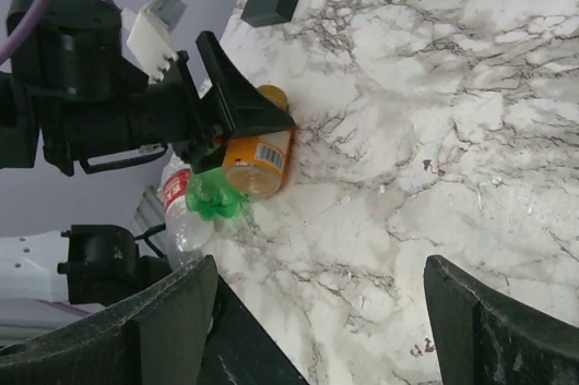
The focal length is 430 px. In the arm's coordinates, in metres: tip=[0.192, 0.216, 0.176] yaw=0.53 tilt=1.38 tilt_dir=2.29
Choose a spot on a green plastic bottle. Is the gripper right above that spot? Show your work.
Green plastic bottle: at (212, 197)
Spot straight below the gripper: (519, 321)
Error right in the picture ≈ -0.307 m
Error up in the picture ≈ 0.176 m
Picture right, in the arm's axes = (cos(yaw), sin(yaw)) = (cos(0.53), sin(0.53)) = (0.863, 0.506)
Picture up, in the arm's axes = (-sin(yaw), cos(yaw)) = (-0.506, 0.863)
Move = error right × picture right + error up × picture up = -0.307 × (0.863, 0.506) + 0.176 × (-0.506, 0.863) = (-0.354, -0.003) m
New position = tip + move = (0.192, 0.216) + (-0.354, -0.003) = (-0.162, 0.213) m
Length of the move = √((-0.354)² + (-0.003)²) = 0.354 m
Lined up (within 0.02 m)? 0.354 ≥ 0.02, so no
